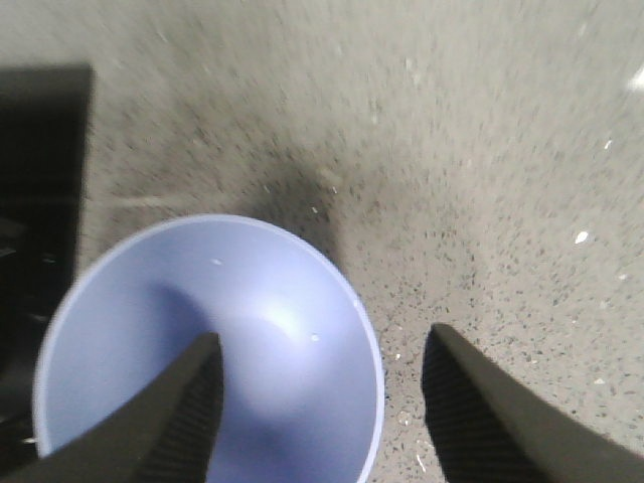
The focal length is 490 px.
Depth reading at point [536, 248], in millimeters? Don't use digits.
two hundred seventy-eight millimetres
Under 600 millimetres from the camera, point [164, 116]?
yes
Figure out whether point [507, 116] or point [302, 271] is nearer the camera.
point [302, 271]
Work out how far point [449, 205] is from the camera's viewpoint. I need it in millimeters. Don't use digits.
two hundred eighty-six millimetres
